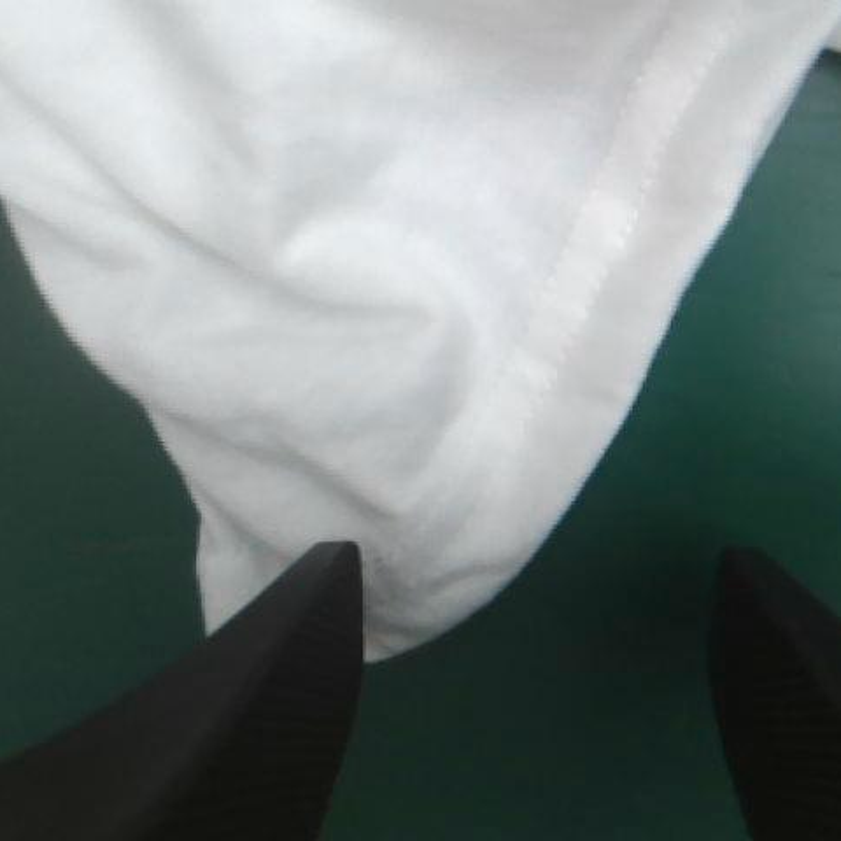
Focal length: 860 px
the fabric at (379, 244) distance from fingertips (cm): 6
